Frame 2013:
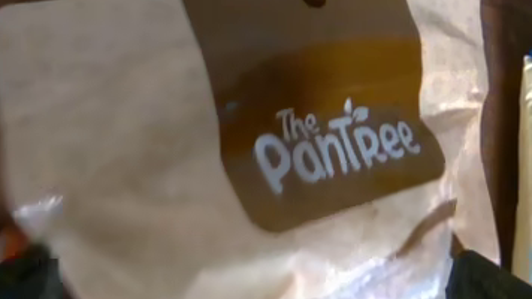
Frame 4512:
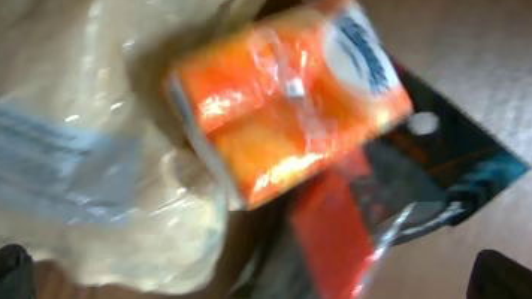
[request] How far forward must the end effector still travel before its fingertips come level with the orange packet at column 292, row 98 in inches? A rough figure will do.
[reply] To be level with the orange packet at column 292, row 98, the gripper must still advance 3 inches.
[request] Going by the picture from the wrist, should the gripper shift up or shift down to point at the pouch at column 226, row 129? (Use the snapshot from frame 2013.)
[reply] Seen from the hand camera, aiming at the pouch at column 226, row 129 calls for a shift up.
